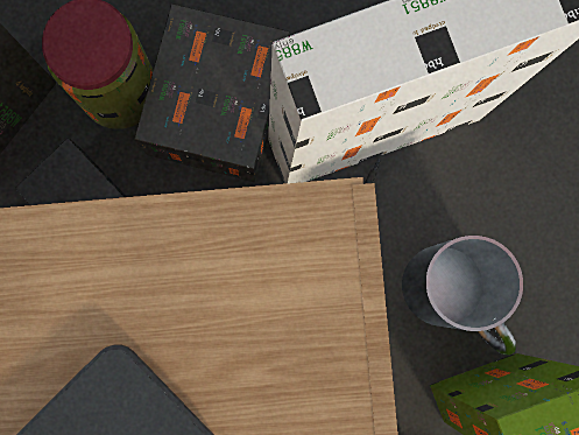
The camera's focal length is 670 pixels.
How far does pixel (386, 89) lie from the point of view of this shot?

17.4 in.

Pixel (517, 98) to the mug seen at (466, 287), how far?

8.0 in.

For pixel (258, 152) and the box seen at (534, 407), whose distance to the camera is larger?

Pixel (258, 152).

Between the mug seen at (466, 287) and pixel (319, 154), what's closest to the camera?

Pixel (319, 154).

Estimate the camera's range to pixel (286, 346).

12.5 in.

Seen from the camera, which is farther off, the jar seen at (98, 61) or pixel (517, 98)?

Pixel (517, 98).

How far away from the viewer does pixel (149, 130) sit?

24.8 in.

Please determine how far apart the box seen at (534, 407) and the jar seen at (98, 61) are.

17.3 in.

